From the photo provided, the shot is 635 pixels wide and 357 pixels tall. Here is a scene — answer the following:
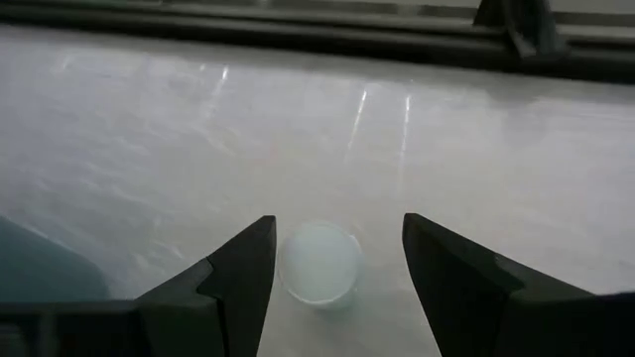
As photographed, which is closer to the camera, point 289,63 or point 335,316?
point 335,316

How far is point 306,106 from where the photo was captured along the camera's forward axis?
20.7 cm

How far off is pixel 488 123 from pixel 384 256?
96mm

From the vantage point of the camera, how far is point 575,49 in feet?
0.567

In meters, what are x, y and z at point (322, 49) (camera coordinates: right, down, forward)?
(0.005, -0.089, 0.223)

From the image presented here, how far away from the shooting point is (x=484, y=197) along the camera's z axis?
164 mm

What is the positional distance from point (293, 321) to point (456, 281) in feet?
0.330

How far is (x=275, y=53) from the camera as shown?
0.232m

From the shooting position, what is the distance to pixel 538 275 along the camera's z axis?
6.6 centimetres

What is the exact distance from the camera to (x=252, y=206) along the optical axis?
18.3cm

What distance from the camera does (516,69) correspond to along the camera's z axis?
7.47 inches

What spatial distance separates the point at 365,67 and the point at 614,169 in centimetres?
14.5

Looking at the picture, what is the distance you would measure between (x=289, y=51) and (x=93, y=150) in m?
0.153

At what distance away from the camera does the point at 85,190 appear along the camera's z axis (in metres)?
0.208

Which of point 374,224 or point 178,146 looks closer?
point 374,224

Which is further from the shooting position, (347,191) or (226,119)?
(226,119)

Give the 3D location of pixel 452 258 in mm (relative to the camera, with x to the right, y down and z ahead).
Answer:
(33, 19, 76)
